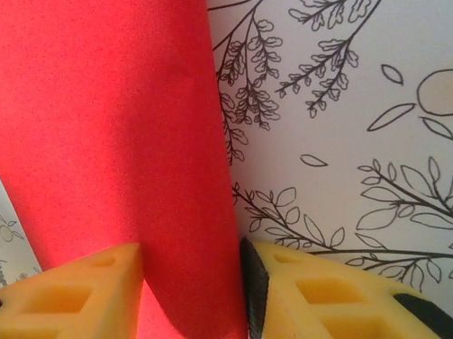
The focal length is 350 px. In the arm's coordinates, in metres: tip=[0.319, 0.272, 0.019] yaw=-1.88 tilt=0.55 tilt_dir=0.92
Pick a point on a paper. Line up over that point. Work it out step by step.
Paper: pixel (82, 87)
Spot straight below the gripper: (196, 256)
Gap right in the image ≈ -0.031 m
Gap up in the image ≈ 0.044 m
Image right, in the arm's axes = (cos(yaw), sin(yaw)) = (cos(-1.88), sin(-1.88)) = (-0.304, -0.953)
Image up, in the arm's axes = (-sin(yaw), cos(yaw)) = (0.953, -0.304)
Move = gap right · image right + gap up · image up = -0.031 · (-0.304, -0.953) + 0.044 · (0.953, -0.304) = (0.051, 0.016) m
Target = tip + move = (0.319, 0.272) + (0.051, 0.016) = (0.370, 0.288) m
Distance to move = √(0.051² + 0.016²) = 0.053 m
Lined up before the move (within 0.02 m)? 0.053 ≥ 0.02, so no
